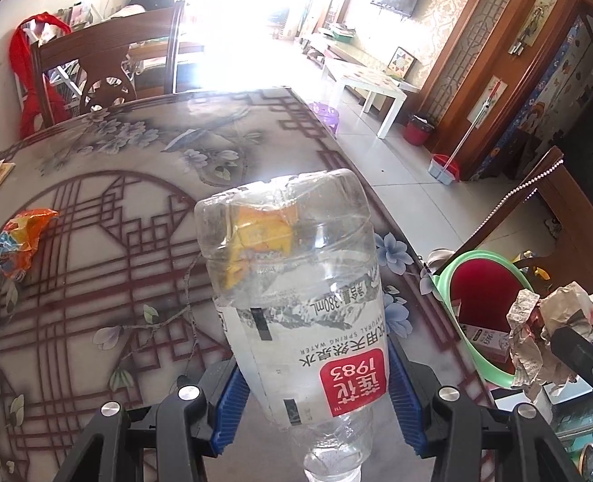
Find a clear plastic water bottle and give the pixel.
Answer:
(292, 292)

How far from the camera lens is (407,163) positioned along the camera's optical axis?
195.7 cm

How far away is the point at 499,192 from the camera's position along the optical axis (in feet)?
7.129

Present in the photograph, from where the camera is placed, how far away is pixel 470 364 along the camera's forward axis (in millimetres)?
255

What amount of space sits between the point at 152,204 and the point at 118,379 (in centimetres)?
20.8

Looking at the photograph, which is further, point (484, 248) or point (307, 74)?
point (307, 74)

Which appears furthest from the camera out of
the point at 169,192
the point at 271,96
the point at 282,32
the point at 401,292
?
the point at 282,32

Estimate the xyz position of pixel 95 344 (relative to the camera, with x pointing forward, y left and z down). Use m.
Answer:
(0.203, 0.197, 0.091)

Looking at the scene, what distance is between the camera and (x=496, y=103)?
4.990 ft

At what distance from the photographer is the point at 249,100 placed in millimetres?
523

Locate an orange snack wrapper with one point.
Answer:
(20, 246)

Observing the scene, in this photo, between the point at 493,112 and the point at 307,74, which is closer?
the point at 493,112

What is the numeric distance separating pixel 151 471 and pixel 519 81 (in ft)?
8.131

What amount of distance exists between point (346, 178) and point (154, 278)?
0.792 ft

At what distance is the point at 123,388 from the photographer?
0.615ft

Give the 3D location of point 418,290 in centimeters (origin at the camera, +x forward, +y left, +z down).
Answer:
(30.9, -14.6, 5.7)

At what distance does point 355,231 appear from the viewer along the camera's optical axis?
0.086 metres

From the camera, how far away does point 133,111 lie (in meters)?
0.445

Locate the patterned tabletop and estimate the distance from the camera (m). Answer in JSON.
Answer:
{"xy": [106, 255], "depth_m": 0.261}

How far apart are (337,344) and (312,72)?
3417 millimetres
